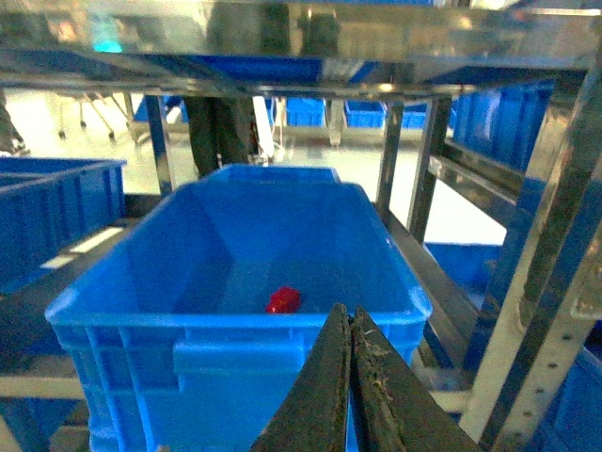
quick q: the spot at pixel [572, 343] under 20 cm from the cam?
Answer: nope
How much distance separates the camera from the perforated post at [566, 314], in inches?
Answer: 17.5 in
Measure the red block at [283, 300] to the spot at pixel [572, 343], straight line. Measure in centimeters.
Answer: 38.1 cm
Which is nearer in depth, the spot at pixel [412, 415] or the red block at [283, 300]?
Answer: the spot at pixel [412, 415]
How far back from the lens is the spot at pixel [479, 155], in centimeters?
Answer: 83.7 cm
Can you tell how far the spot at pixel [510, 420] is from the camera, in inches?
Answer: 21.5 in
